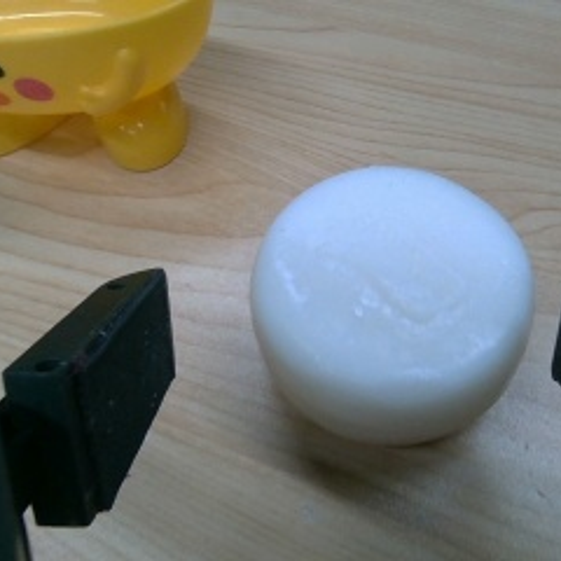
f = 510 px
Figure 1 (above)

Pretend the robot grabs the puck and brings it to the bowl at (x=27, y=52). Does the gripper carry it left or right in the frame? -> left
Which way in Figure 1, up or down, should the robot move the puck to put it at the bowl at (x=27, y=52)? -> up
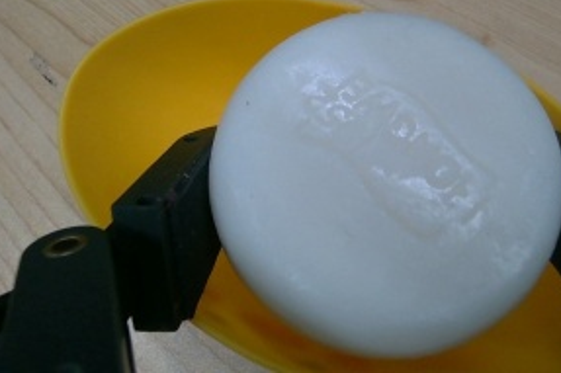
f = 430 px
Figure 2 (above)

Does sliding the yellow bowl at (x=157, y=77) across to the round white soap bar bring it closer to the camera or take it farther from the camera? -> closer
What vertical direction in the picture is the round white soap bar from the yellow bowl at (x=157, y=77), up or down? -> down
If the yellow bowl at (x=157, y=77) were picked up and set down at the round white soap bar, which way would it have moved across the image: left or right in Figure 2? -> right
